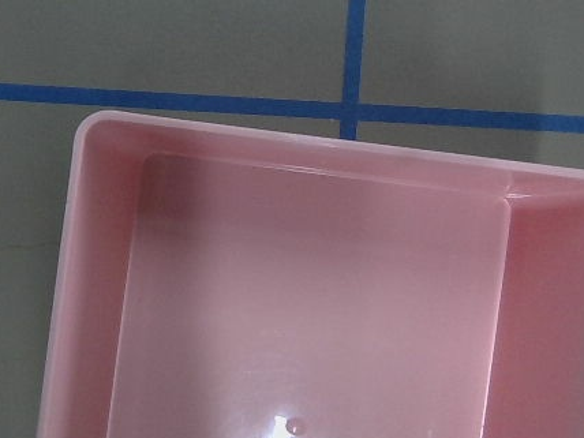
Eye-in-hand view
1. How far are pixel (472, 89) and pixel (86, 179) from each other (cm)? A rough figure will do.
About 23 cm apart.
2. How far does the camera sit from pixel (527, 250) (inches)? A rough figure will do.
Approximately 14 in.
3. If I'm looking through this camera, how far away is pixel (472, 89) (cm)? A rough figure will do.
38 cm from the camera.
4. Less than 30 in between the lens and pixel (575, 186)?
yes
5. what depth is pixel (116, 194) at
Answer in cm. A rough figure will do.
I'd estimate 33 cm.
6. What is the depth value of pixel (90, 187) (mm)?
That's 291 mm.
